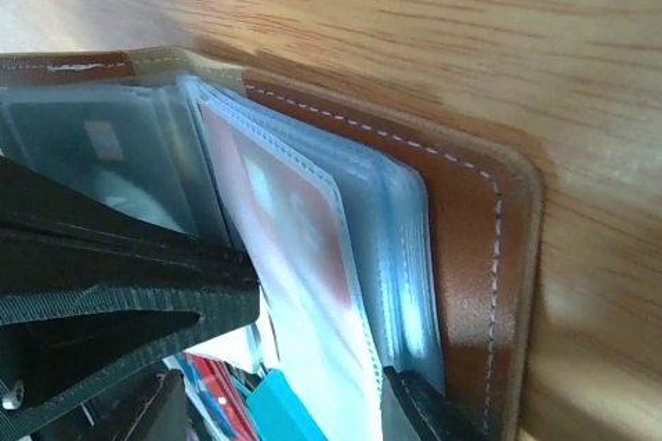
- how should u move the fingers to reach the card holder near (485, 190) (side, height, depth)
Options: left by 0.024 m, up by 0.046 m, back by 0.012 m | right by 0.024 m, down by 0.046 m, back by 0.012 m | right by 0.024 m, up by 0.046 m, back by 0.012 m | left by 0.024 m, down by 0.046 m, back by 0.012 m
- right by 0.024 m, up by 0.046 m, back by 0.012 m
